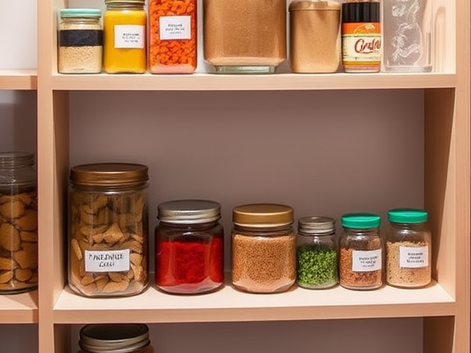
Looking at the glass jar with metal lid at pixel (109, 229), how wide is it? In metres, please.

0.098 m or so.

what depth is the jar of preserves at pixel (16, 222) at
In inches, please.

Estimated at 58.6 in.

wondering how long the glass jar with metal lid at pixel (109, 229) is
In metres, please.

Probably 0.169 m.

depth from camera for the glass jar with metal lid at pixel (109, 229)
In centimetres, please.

I'd say 147.8 cm.

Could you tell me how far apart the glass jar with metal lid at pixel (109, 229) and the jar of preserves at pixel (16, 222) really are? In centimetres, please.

Looks like 11.9 cm.

